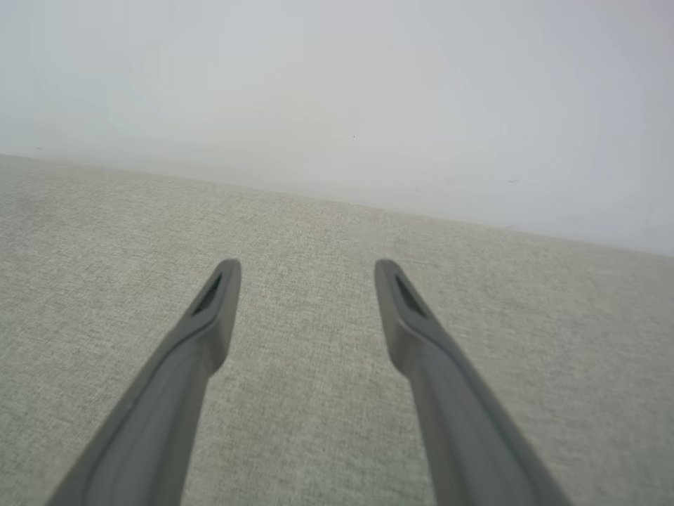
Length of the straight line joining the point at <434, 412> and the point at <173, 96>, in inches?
20.0 inches
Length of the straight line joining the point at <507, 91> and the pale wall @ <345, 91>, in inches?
6.9 inches
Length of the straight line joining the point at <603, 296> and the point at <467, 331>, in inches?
4.4 inches
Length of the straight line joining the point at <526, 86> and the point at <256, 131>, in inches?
12.5 inches
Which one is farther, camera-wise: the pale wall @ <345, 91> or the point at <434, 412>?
The pale wall @ <345, 91>
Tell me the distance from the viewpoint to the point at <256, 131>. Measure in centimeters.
45.3 centimeters
